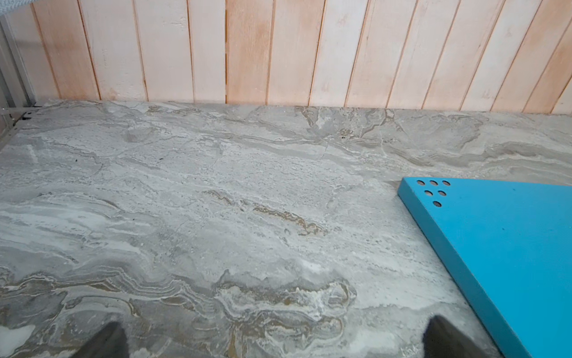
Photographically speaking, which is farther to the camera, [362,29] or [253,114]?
[362,29]

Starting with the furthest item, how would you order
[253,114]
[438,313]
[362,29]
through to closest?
[362,29], [253,114], [438,313]

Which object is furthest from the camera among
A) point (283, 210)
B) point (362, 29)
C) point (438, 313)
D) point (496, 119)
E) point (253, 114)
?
point (496, 119)

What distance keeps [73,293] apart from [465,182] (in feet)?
1.202

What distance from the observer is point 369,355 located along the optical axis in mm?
205

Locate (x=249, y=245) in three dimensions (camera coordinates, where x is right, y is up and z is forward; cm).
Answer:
(-3.1, -5.2, 25.6)

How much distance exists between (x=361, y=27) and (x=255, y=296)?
0.396 m

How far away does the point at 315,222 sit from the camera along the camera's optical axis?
28.6 cm

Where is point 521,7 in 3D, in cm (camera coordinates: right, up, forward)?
(37.0, 25.3, 47.8)

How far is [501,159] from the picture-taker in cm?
41.4

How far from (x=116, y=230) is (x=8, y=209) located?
97mm

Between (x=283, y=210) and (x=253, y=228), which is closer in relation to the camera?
(x=253, y=228)

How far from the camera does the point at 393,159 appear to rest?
0.381 metres

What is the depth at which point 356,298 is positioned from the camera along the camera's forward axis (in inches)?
9.18

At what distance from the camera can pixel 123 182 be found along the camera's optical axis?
0.959 ft

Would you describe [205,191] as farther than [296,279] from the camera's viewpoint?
Yes

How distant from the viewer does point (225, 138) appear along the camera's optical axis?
37.1cm

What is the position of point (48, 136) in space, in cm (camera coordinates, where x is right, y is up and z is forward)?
(-26.9, 4.6, 33.0)

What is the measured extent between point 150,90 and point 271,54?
19.1 centimetres

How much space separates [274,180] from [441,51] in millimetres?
374

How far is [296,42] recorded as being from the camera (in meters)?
0.447

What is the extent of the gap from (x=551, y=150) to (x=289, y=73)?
1.303ft

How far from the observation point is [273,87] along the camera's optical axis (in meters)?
0.479
